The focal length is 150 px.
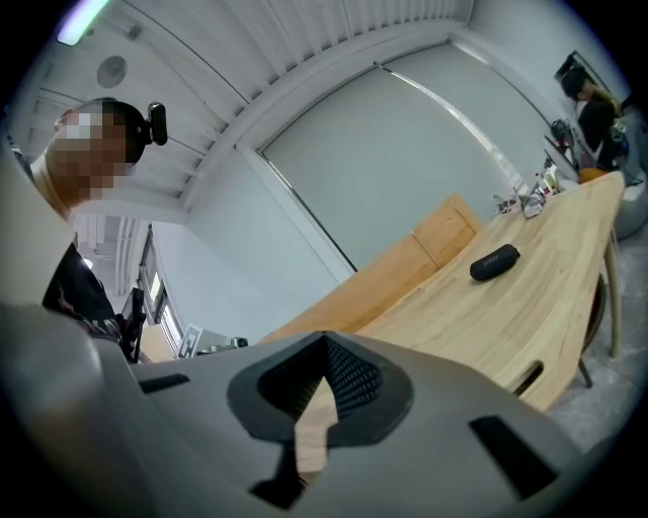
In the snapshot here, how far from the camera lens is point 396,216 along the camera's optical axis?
1.01m

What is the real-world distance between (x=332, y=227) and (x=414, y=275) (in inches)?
25.42

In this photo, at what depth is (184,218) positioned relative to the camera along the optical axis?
1418 millimetres

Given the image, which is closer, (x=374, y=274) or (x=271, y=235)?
(x=374, y=274)

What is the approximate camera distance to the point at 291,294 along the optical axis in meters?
1.04

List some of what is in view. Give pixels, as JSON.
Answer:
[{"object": "glasses case", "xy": [494, 262]}]

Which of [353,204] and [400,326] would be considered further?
[353,204]

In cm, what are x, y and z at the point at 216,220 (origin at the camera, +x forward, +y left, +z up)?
(127.4, 104.2, 34.4)

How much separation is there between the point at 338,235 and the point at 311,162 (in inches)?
27.17

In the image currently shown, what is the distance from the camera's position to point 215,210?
1283 millimetres

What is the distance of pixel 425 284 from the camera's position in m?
0.69

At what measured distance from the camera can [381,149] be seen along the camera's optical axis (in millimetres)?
1045

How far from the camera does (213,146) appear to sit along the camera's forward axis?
119.2 cm

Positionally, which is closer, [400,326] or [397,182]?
[400,326]

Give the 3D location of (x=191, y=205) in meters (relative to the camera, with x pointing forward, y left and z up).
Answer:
(1.413, 1.554, 0.585)

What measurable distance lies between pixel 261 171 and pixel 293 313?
115.0 cm

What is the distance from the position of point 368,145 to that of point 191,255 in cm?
206.9

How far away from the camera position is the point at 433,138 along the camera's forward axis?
0.93 meters
